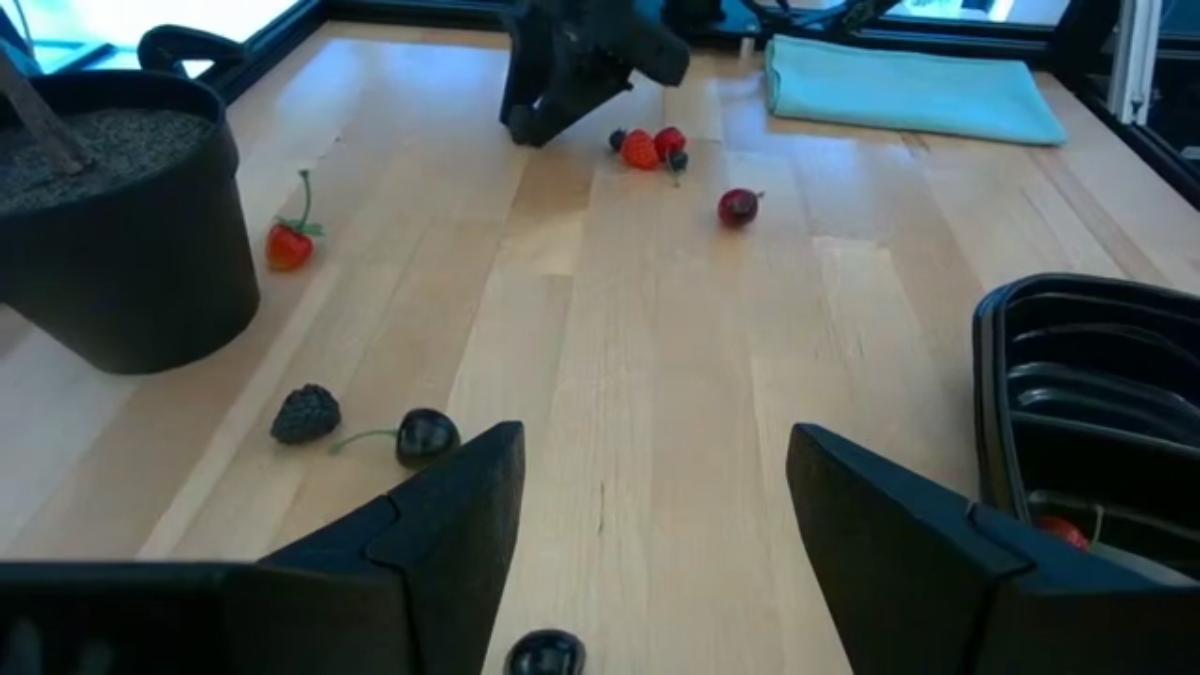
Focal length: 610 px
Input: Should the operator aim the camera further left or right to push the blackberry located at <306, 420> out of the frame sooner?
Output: Right.
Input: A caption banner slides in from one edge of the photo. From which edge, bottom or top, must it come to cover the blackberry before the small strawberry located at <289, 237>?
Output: Bottom.
